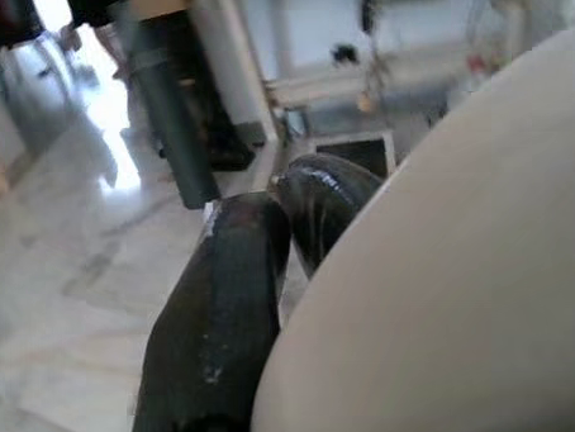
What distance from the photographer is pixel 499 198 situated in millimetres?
67

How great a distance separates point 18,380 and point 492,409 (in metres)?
1.24

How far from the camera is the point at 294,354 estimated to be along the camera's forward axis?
0.289ft

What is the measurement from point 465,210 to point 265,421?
47 mm

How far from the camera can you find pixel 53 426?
968 millimetres

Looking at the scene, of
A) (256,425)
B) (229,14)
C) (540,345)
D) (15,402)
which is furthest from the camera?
(229,14)

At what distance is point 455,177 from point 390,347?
26 mm

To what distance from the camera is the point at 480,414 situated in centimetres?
6.6

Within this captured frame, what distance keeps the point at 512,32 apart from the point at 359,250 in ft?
4.73

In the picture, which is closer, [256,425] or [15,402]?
[256,425]

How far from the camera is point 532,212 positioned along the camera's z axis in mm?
64

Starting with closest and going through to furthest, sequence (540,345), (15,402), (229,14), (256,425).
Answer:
(540,345) → (256,425) → (15,402) → (229,14)

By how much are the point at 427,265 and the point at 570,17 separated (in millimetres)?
1203

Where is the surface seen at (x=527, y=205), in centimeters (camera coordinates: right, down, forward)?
(2.9, -0.1, 6.5)

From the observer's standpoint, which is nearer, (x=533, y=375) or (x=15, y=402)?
(x=533, y=375)

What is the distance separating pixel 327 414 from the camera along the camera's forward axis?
0.253ft

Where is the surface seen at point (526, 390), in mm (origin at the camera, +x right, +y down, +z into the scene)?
(29, 21, 64)

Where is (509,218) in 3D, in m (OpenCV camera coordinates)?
(0.027, 0.000, 0.066)

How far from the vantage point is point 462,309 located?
0.221ft

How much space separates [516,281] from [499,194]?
11 mm

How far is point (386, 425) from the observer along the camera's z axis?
0.07 m

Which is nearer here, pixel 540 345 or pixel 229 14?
pixel 540 345

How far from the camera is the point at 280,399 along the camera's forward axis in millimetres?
85
